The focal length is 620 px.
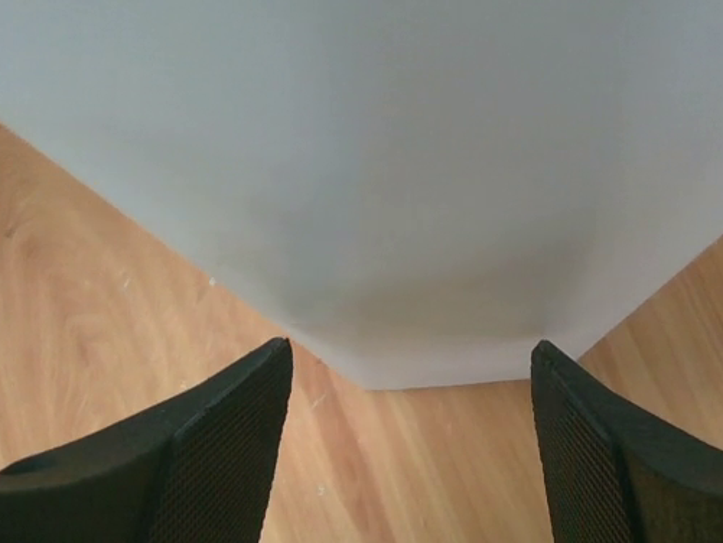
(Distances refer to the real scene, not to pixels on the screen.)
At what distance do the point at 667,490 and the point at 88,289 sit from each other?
28.4 centimetres

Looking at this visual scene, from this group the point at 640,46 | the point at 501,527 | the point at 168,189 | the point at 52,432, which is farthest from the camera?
the point at 52,432

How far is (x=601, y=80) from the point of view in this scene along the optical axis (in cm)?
6.4

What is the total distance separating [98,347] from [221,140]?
0.786 feet

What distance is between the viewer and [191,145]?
3.20 inches

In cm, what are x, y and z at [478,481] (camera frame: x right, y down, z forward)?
(5.0, 8.9, 25.8)

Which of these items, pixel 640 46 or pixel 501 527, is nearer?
pixel 640 46

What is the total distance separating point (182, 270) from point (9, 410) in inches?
3.82

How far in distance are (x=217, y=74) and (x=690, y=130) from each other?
2.20 inches

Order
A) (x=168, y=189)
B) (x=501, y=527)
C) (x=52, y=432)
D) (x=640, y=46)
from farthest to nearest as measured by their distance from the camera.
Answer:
(x=52, y=432) > (x=501, y=527) > (x=168, y=189) > (x=640, y=46)

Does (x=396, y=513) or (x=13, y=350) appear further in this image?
(x=13, y=350)

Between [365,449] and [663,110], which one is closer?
[663,110]

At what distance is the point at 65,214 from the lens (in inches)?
12.03

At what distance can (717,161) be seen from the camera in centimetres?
7.9

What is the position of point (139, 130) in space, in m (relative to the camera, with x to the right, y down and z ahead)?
(-0.027, -0.017, 0.079)

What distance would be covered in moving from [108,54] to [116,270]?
0.247m

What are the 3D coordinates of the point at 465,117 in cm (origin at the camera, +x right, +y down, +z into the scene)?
(1.2, -1.8, 7.2)

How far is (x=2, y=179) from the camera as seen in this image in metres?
0.313

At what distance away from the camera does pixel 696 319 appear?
255mm

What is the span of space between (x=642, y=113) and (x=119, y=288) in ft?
0.880

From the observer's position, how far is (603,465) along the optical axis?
81mm

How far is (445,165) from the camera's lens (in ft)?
0.269

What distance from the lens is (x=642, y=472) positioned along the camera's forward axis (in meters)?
0.069
